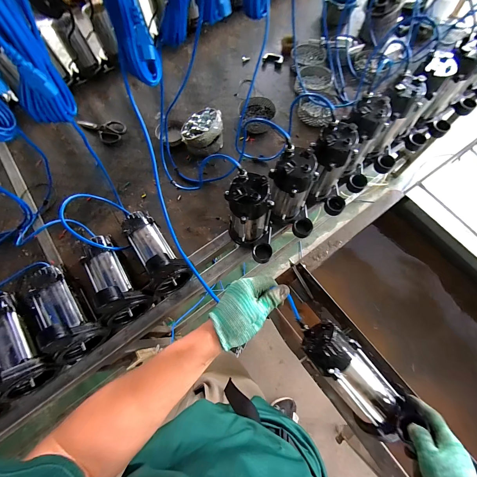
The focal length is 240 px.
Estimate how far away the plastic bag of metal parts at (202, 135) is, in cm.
81.8
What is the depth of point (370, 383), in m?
0.442
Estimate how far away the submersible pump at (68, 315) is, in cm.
58.0
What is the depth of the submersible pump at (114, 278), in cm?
60.0
